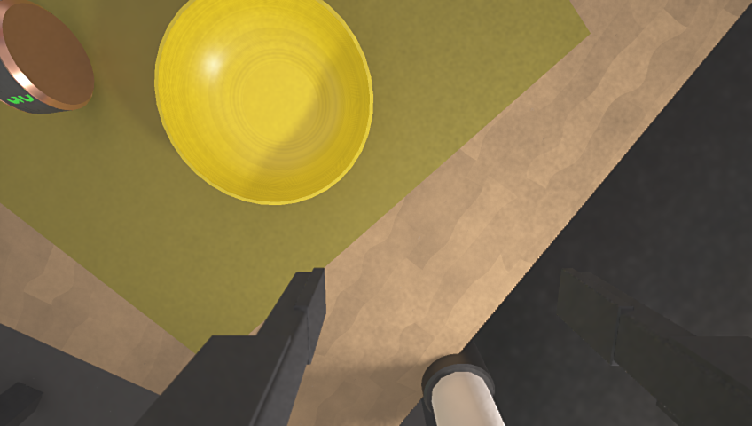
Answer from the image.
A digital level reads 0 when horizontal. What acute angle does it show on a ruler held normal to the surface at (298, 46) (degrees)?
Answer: 57°
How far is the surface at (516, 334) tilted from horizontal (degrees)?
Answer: 90°
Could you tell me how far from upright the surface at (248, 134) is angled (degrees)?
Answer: 80°
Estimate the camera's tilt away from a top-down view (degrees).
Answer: 16°
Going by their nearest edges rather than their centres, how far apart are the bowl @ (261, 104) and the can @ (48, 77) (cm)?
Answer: 8 centimetres
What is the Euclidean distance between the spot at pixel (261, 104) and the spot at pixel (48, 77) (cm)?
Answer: 16 centimetres
